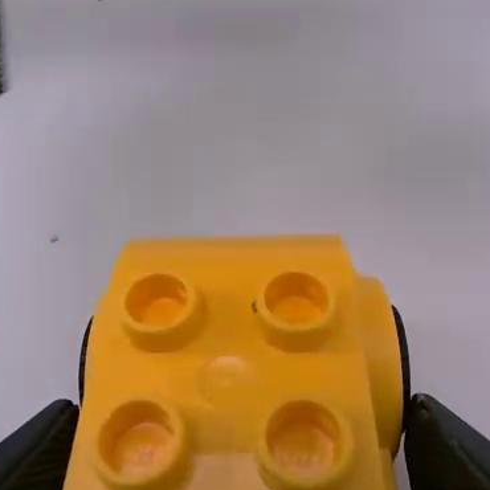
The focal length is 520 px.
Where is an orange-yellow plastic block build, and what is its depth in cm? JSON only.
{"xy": [240, 425], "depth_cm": 6.6}
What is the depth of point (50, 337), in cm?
13.9
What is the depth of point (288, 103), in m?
0.202
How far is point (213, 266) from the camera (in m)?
0.087
